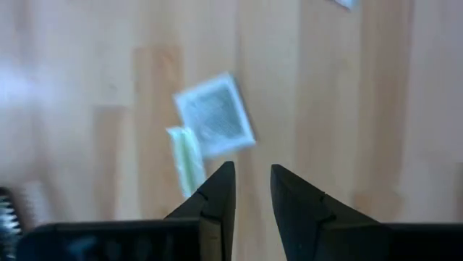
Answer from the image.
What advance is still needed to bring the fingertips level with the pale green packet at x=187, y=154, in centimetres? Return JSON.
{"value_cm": 8.3}
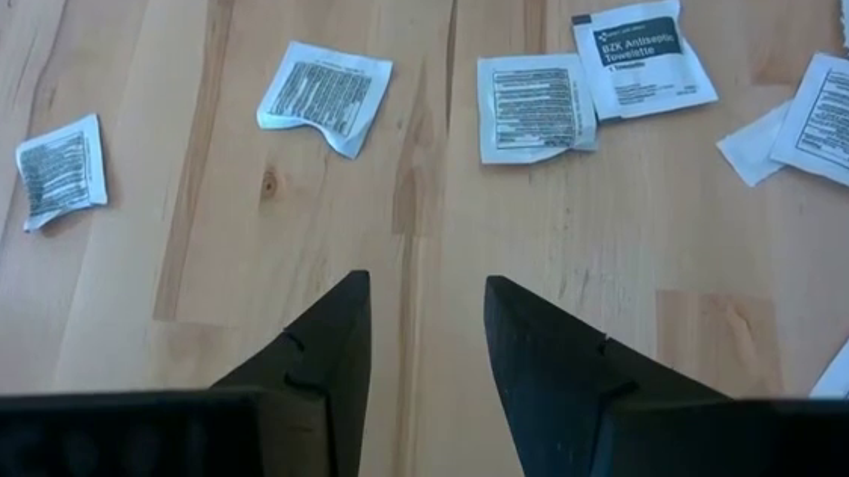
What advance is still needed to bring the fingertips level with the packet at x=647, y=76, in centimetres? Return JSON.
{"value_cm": 12.9}
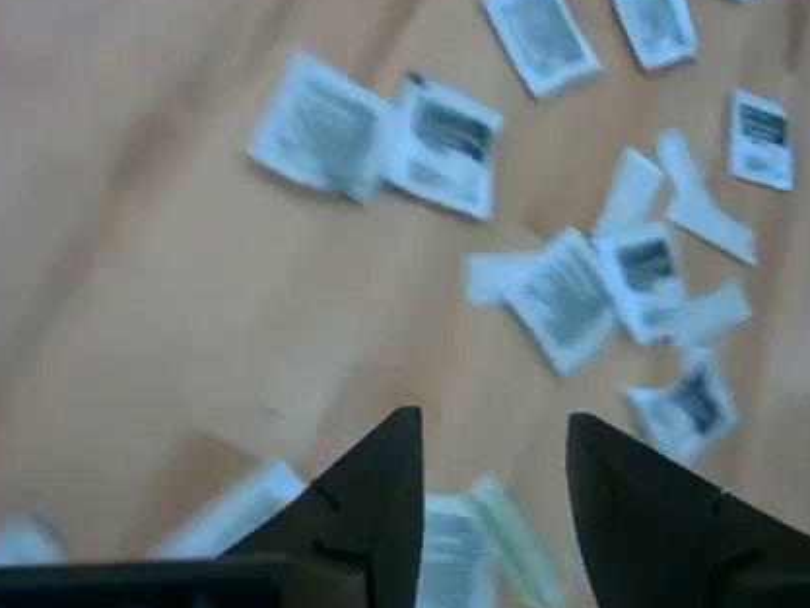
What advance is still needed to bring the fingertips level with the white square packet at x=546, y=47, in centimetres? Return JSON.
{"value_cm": 24.6}
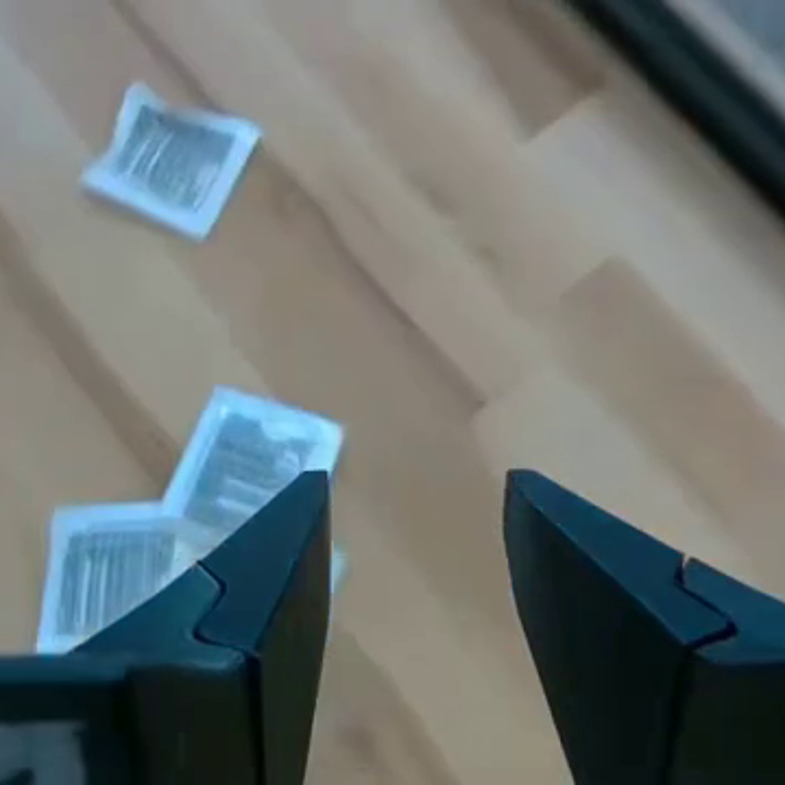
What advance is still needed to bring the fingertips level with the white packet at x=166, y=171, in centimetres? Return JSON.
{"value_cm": 19.4}
